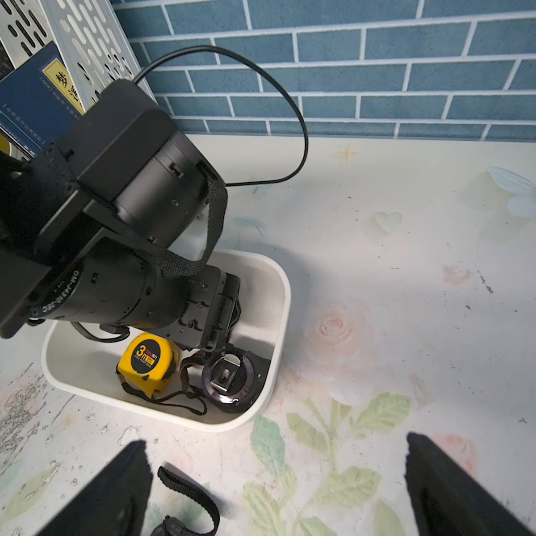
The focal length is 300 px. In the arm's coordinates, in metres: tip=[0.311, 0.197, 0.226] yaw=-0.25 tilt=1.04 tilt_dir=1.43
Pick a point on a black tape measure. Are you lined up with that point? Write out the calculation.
Black tape measure: at (233, 378)
Where the gripper would land if it went straight down: (314, 472)
Gap right in the image ≈ -0.070 m
Gap up in the image ≈ 0.072 m
Image right, in the arm's axes = (cos(yaw), sin(yaw)) = (cos(-0.25), sin(-0.25)) = (0.969, -0.247)
Image up, in the arm's axes = (-sin(yaw), cos(yaw)) = (0.247, 0.969)
Move = gap right × image right + gap up × image up = -0.070 × (0.969, -0.247) + 0.072 × (0.247, 0.969) = (-0.050, 0.087) m
Goal = tip + move = (0.311, 0.197) + (-0.050, 0.087) = (0.261, 0.284) m
Distance to move = √((-0.050)² + 0.087²) = 0.100 m
Lined up (within 0.02 m)? 0.100 ≥ 0.02, so no
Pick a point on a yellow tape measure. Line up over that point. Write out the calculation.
Yellow tape measure: at (147, 362)
Where the gripper would land if it went straight down: (314, 472)
Gap right in the image ≈ -0.169 m
Gap up in the image ≈ 0.092 m
Image right, in the arm's axes = (cos(yaw), sin(yaw)) = (cos(-0.25), sin(-0.25)) = (0.969, -0.247)
Image up, in the arm's axes = (-sin(yaw), cos(yaw)) = (0.247, 0.969)
Move = gap right × image right + gap up × image up = -0.169 × (0.969, -0.247) + 0.092 × (0.247, 0.969) = (-0.141, 0.131) m
Goal = tip + move = (0.311, 0.197) + (-0.141, 0.131) = (0.170, 0.328) m
Distance to move = √((-0.141)² + 0.131²) = 0.192 m
Lined up before moving (within 0.02 m)? 0.192 ≥ 0.02, so no
